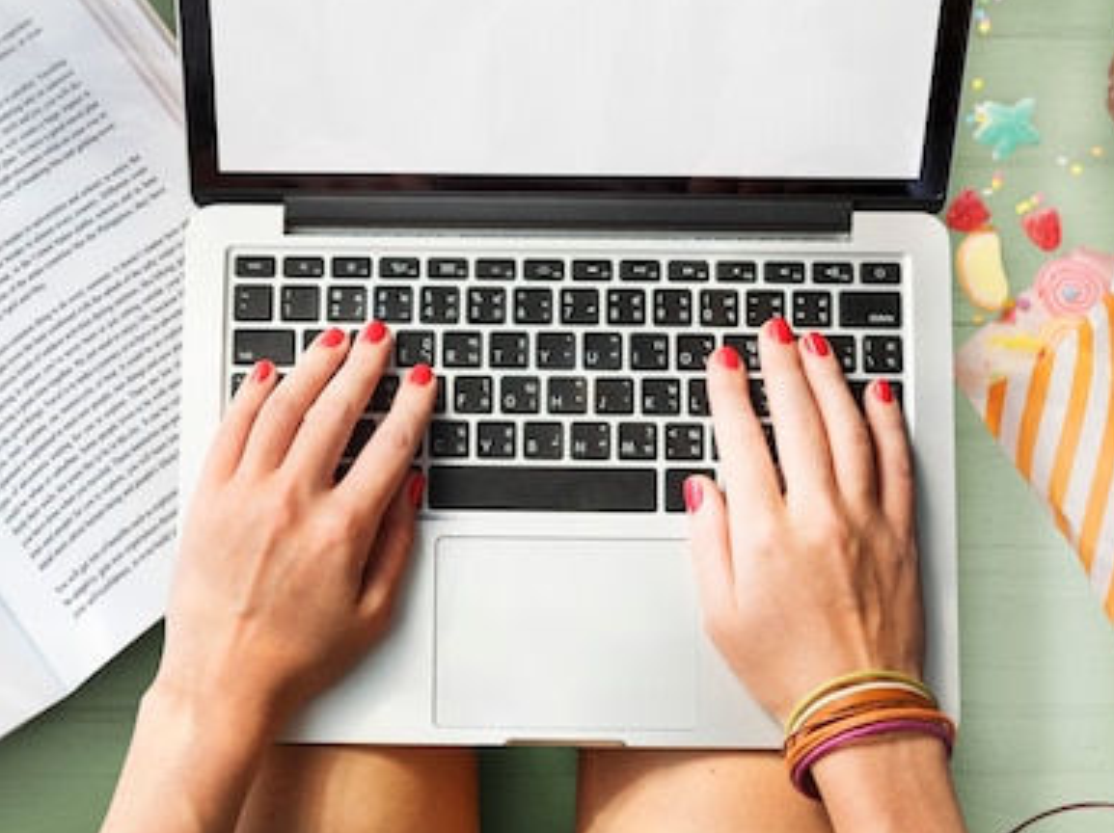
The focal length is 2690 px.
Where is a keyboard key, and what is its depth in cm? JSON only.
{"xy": [542, 490], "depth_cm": 106.6}
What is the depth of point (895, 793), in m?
1.039
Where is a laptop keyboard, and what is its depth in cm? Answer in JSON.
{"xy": [565, 357], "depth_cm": 107.2}
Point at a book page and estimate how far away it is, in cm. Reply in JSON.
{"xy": [4, 282], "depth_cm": 113.6}
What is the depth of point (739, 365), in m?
1.065
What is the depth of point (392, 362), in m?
1.078
